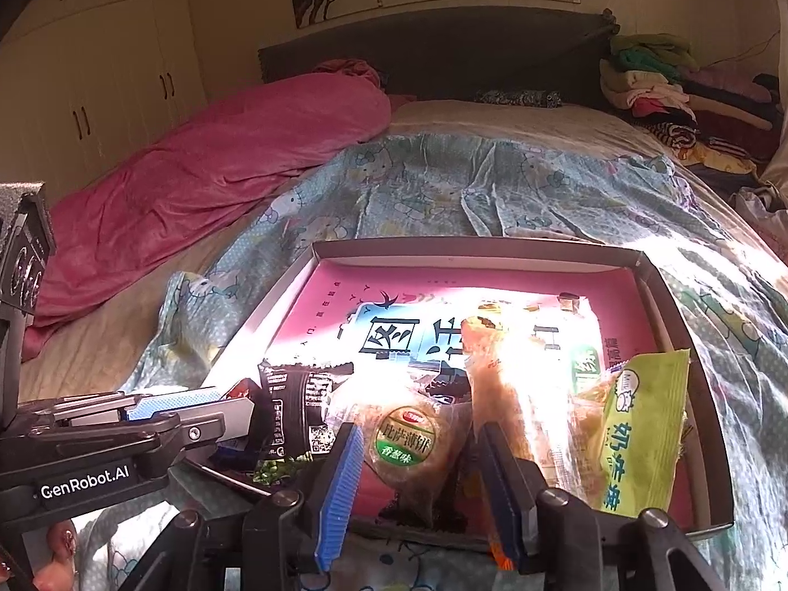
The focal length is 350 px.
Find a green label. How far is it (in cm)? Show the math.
Position in the image: (408, 444)
Opposite edges: (392, 465), (418, 410)
Apparent span = sqrt((418 - 392)^2 + (465 - 410)^2) = 61 px
True span ≈ 2.5 cm
Depth = focal length * true span / apparent span = 350 * 2.5 / 61 = 14.3 cm
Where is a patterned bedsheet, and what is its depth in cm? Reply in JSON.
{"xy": [484, 184], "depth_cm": 46.9}
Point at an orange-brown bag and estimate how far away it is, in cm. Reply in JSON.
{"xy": [512, 387], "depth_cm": 13.2}
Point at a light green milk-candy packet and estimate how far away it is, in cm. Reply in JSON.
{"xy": [642, 433], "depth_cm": 11.3}
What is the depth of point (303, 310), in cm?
27.8
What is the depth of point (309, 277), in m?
0.309
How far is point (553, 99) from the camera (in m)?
1.262
